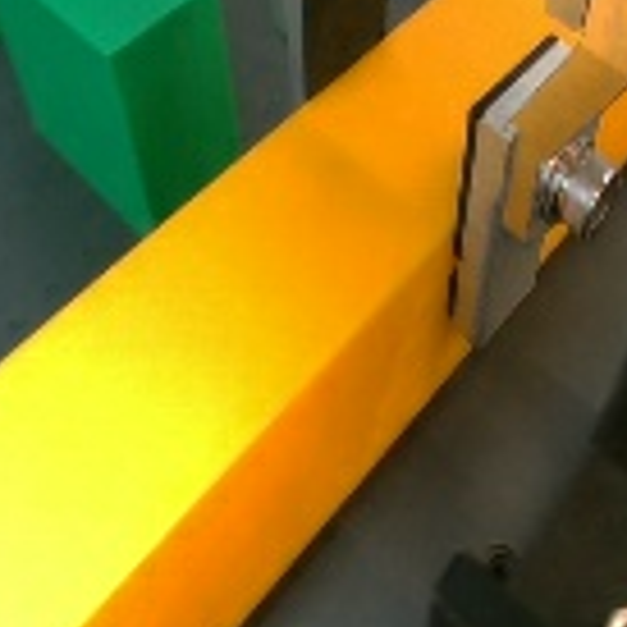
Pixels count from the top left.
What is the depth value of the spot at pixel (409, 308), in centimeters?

12.3 cm

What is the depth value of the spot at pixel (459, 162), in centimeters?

13.1 cm

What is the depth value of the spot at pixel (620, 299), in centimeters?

16.9 cm

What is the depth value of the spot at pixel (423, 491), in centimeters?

14.7 cm

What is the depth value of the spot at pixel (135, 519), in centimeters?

9.8 cm

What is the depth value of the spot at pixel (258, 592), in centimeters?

12.8 cm

